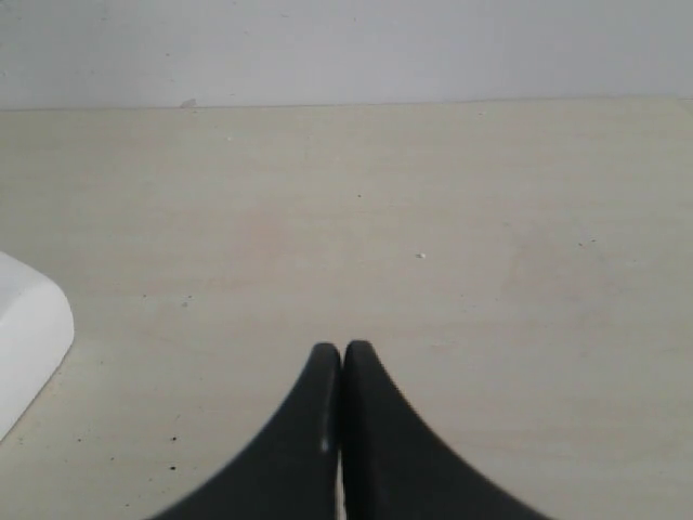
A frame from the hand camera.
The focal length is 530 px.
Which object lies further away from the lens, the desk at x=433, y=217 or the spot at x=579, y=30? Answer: spot at x=579, y=30
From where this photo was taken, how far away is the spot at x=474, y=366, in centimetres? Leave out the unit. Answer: 32.3
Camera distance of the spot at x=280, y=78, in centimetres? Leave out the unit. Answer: 64.5
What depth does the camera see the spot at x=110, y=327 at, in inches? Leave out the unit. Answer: 14.4
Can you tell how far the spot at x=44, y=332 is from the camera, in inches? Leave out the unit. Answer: 12.5
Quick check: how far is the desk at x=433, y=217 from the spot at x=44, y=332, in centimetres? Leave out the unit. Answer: 29.5
